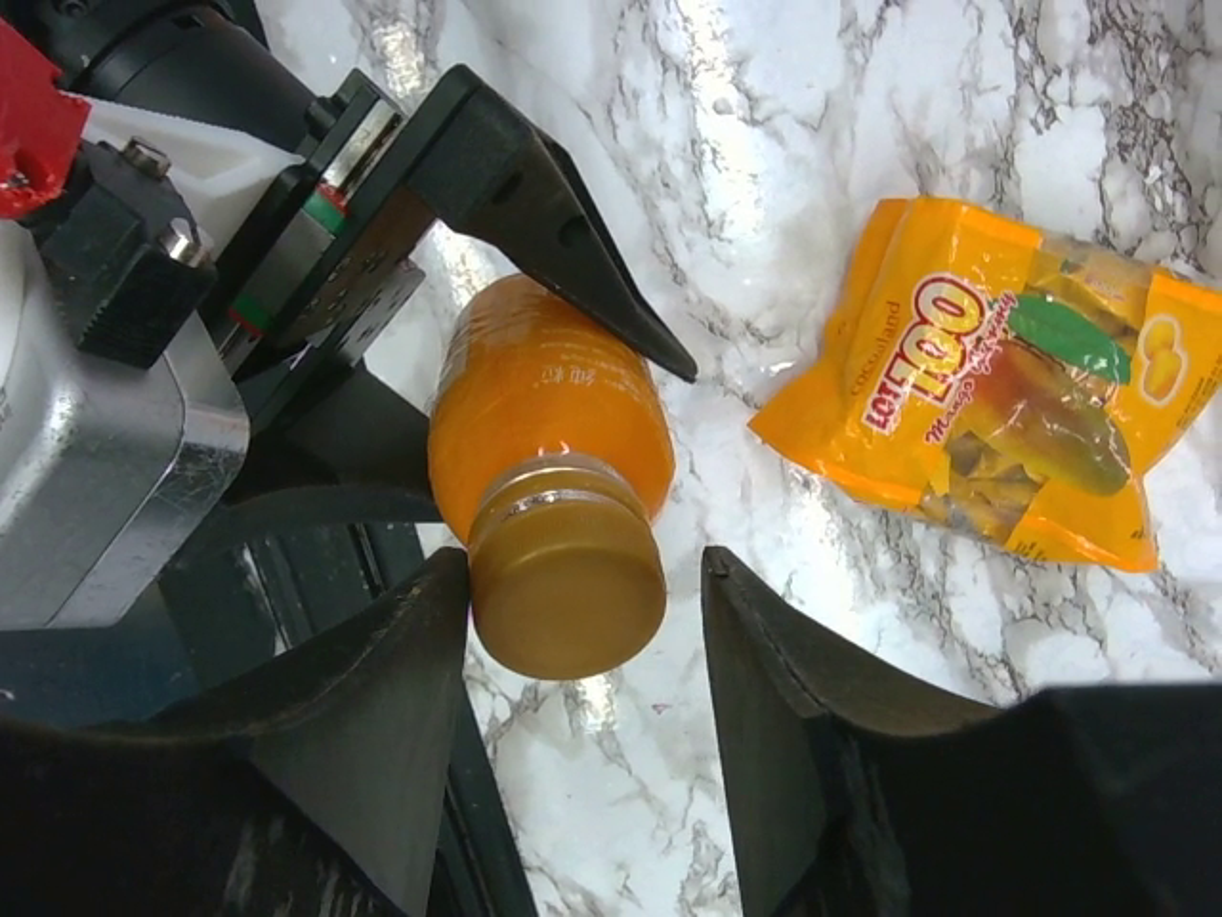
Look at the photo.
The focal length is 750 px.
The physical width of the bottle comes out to 6 centimeters.
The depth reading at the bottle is 17 centimeters.
